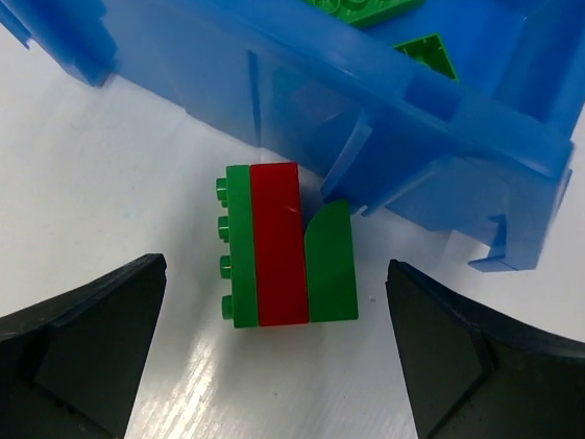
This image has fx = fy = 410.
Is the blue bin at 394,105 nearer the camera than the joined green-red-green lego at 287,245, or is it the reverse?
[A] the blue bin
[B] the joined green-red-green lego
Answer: A
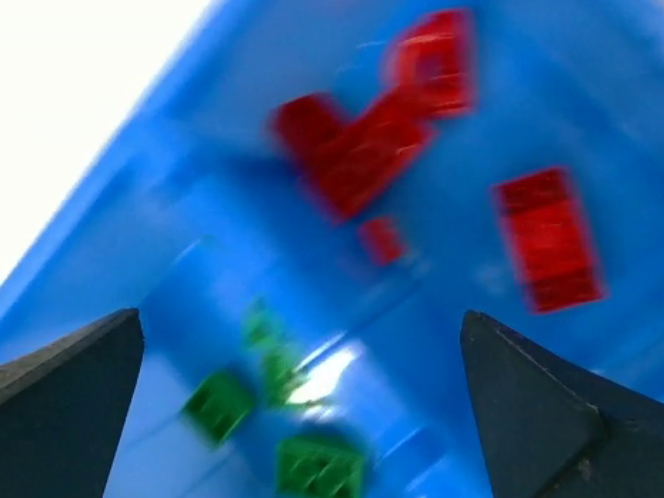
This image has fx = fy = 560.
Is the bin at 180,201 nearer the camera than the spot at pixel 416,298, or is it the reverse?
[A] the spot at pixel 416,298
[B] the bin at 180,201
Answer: B
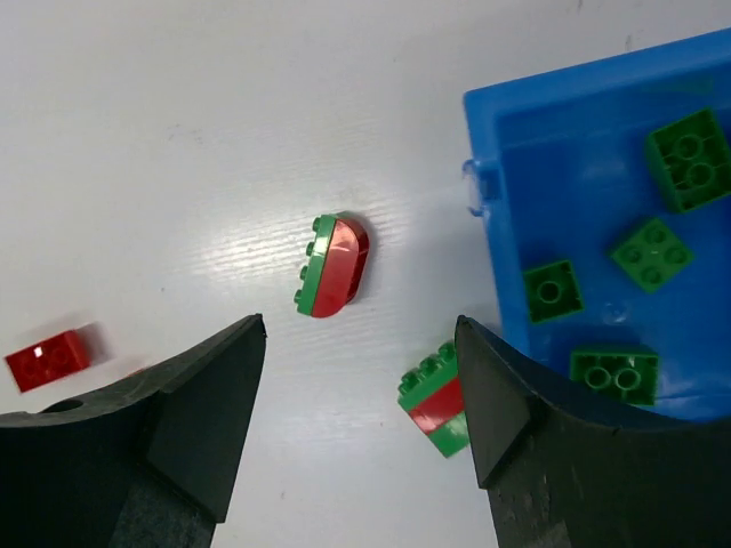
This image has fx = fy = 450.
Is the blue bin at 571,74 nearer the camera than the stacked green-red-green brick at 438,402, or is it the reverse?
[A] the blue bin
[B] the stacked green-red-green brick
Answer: A
